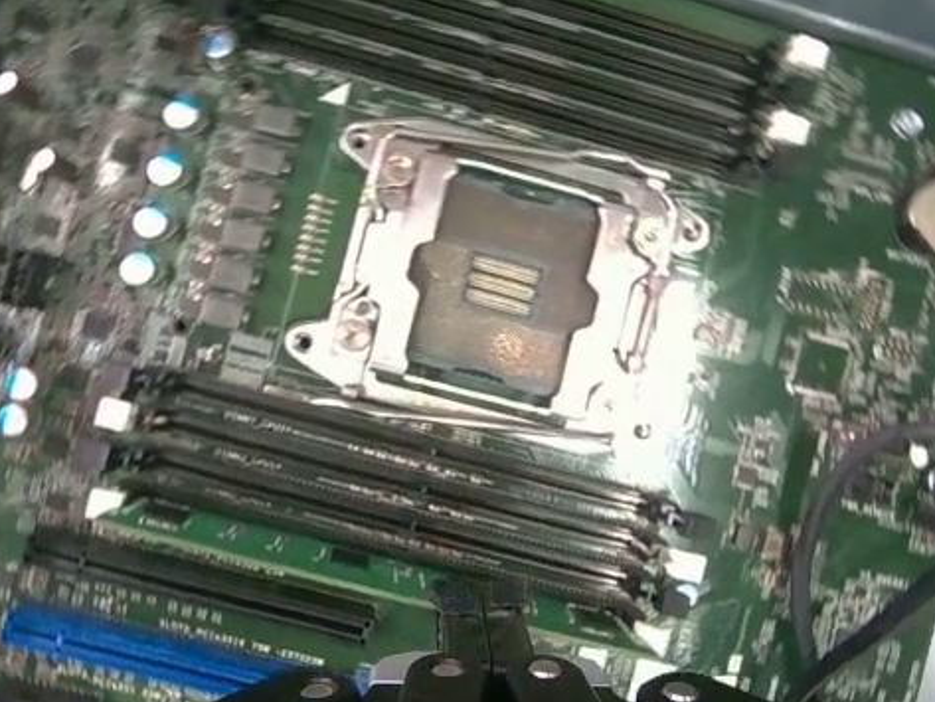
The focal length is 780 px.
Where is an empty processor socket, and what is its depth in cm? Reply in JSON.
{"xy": [493, 283], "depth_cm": 20.7}
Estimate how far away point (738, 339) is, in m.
0.214
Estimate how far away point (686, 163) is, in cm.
20.9
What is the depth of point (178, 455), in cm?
20.0
